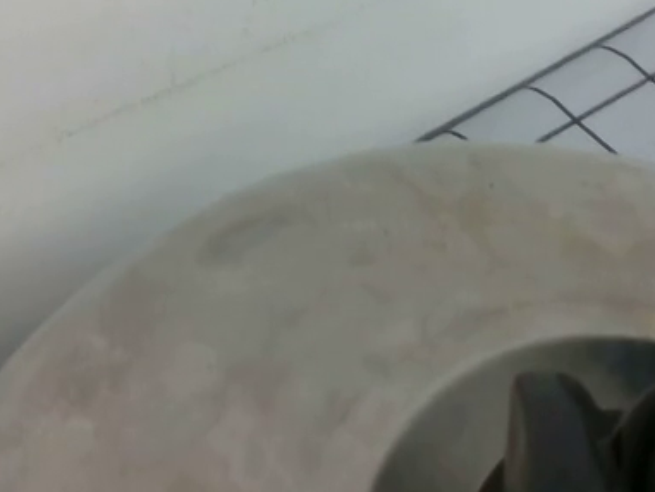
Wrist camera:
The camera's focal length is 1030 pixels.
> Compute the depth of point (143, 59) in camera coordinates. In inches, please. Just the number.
13.9
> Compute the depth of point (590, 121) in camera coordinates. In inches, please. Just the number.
22.4
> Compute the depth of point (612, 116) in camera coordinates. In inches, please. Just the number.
22.6
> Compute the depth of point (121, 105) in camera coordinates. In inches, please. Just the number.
14.2
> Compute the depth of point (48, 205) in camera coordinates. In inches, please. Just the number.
14.5
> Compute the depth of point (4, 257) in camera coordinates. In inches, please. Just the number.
14.6
